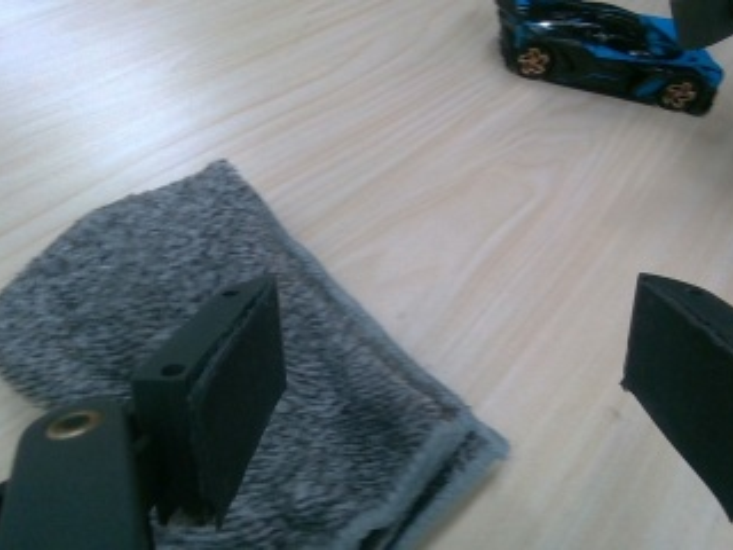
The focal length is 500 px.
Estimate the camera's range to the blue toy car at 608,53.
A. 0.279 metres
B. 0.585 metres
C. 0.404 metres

A.

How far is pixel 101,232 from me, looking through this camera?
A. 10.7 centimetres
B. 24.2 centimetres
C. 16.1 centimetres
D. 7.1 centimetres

C.

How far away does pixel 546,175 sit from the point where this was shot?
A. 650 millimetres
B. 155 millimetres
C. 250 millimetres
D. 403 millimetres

C.

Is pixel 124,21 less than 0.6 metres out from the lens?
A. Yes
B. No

A.

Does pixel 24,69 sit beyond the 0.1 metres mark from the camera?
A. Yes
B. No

A.

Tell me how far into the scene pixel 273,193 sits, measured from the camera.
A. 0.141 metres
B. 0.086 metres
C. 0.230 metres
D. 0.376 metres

C.

